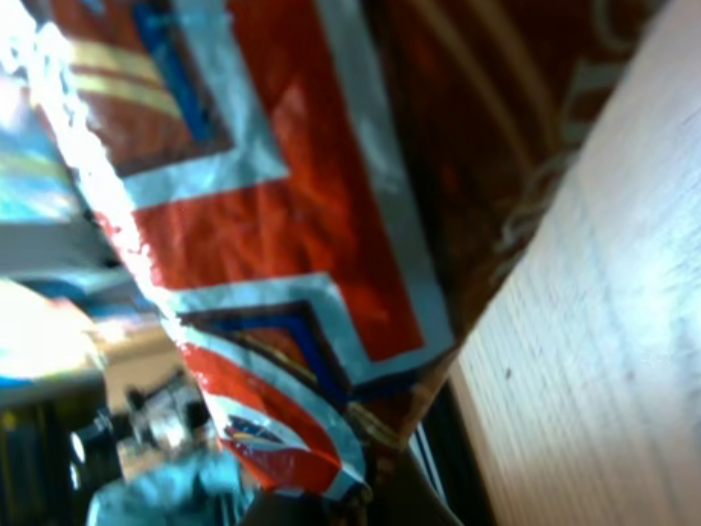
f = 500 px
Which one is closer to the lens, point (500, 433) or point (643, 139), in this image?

point (643, 139)

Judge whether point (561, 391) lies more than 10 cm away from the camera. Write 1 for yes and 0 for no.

1

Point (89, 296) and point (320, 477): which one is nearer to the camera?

Point (320, 477) is nearer.

